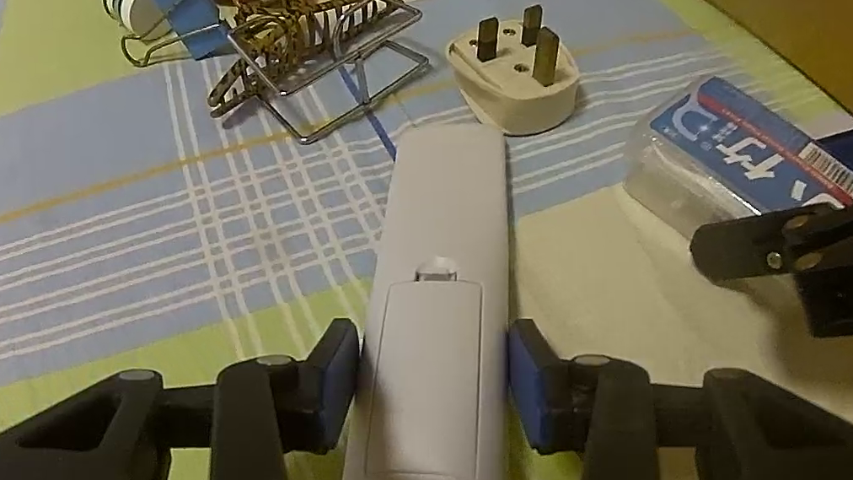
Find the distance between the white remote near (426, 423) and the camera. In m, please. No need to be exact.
approx. 0.13 m
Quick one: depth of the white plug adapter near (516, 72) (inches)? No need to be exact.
approx. 9 in
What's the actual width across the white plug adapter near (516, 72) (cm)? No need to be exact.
approx. 4 cm
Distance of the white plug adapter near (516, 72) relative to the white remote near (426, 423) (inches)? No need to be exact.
approx. 6 in
